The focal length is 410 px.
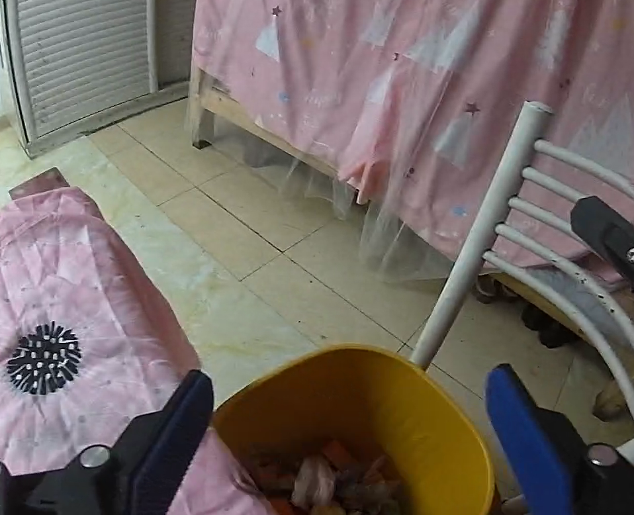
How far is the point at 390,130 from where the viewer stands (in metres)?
1.07

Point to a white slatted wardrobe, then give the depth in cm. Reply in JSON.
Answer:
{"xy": [78, 14], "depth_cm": 138.7}

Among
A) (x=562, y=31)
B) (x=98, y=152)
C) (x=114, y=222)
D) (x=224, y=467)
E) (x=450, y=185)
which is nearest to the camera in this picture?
(x=224, y=467)

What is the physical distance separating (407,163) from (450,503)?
90.9cm

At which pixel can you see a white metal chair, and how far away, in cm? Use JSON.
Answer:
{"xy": [490, 217], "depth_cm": 41.3}

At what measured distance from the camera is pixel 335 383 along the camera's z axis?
0.39 metres

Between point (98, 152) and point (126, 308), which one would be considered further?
point (98, 152)

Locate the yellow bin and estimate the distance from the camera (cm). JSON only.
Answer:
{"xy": [430, 440], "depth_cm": 36.6}

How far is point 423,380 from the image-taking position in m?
0.35

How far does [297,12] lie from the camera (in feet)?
3.73

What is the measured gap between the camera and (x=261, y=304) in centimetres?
120.4

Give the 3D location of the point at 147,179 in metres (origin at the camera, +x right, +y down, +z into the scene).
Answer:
(-0.708, -0.325, 1.574)

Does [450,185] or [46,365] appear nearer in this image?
[46,365]

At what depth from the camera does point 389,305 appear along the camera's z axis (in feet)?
4.11

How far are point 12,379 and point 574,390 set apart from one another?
1418 millimetres

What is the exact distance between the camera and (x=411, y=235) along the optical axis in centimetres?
119.1

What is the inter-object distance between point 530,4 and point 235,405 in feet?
3.40

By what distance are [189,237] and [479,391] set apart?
1.06 m

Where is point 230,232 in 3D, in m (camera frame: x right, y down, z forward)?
(-0.303, -0.087, 1.403)

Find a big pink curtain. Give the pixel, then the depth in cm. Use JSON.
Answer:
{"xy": [476, 34], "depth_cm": 86.4}

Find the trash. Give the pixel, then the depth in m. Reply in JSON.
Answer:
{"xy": [344, 500], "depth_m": 0.408}

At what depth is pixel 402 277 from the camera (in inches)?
49.84
